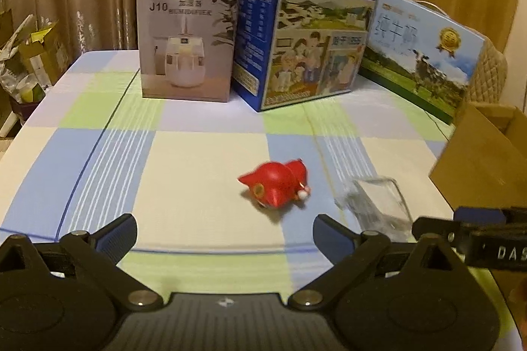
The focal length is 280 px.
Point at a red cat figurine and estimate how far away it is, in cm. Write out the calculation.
Location: (275, 188)
Edge pixels: (267, 161), (286, 206)
Size in the image = √((286 − 267)² + (206 − 161)²) = 49 px
Real size ≈ 4.6 cm
Depth = focal length × real size ÷ size in the image = 280 × 4.6 ÷ 49 = 26.3 cm
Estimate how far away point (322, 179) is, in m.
0.315
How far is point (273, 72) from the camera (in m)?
0.372
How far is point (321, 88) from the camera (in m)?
0.443
